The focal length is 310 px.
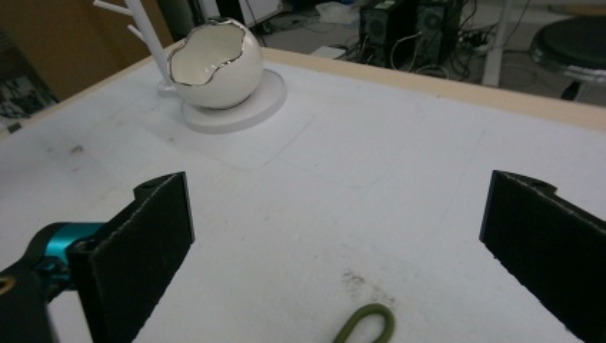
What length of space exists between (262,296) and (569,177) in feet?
0.998

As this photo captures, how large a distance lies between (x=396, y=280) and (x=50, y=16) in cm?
205.6

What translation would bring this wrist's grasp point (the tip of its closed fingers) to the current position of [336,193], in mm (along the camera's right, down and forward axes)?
(27, 17, 212)

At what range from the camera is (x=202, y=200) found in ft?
1.142

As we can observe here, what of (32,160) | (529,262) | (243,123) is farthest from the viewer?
(32,160)

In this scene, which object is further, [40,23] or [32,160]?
[40,23]

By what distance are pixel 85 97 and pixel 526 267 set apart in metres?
0.732

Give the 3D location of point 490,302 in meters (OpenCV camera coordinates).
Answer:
(0.138, 0.096, 0.226)

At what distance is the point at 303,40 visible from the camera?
230.7 centimetres

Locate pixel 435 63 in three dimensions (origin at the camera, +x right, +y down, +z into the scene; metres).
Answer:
(0.715, -0.580, 1.669)

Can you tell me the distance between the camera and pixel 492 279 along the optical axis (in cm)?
23.7

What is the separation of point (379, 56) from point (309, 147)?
147.5cm

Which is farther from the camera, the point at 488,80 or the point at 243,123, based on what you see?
the point at 488,80

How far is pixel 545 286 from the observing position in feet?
0.230

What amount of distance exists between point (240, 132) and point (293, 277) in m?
0.236

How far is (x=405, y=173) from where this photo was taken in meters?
0.329

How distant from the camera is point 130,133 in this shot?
0.479 metres

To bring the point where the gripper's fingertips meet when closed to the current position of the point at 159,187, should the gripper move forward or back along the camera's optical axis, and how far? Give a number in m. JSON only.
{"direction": "back", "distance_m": 0.034}

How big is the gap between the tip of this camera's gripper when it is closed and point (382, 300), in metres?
0.166

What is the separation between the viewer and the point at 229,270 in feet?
0.916

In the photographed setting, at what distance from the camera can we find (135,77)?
637 millimetres

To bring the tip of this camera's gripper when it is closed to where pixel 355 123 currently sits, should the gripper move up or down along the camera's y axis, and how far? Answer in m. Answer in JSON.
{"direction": "up", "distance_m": 0.068}

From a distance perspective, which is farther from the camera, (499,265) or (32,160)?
(32,160)

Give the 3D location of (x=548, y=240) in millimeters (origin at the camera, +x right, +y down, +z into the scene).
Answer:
(55, 16, 69)

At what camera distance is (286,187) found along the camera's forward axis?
342 mm

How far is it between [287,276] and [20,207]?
1.214ft

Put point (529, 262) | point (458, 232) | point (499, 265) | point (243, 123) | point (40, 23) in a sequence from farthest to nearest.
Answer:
point (40, 23) > point (243, 123) > point (458, 232) > point (499, 265) > point (529, 262)
